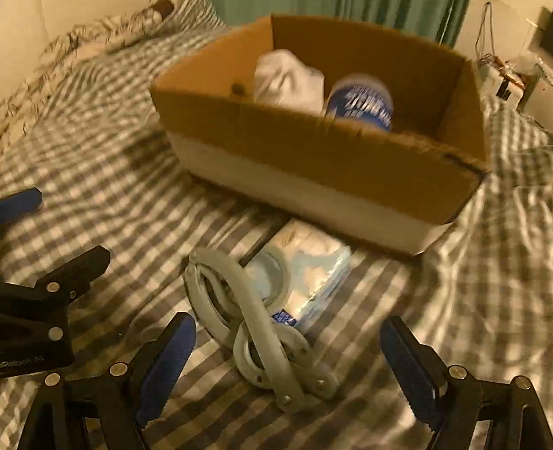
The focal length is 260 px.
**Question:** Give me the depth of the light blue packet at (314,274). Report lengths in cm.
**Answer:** It's roughly 15.9 centimetres from the lens.

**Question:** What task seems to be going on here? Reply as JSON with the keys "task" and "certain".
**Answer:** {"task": "picking up or sorting items on a bed-like surface, perhaps into the open container", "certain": false}

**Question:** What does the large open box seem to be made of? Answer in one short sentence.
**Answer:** It seems to be made of cardboard.

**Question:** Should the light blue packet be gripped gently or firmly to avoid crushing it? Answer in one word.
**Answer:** Gently

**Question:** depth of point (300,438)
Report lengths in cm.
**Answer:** It's about 9.9 centimetres away.

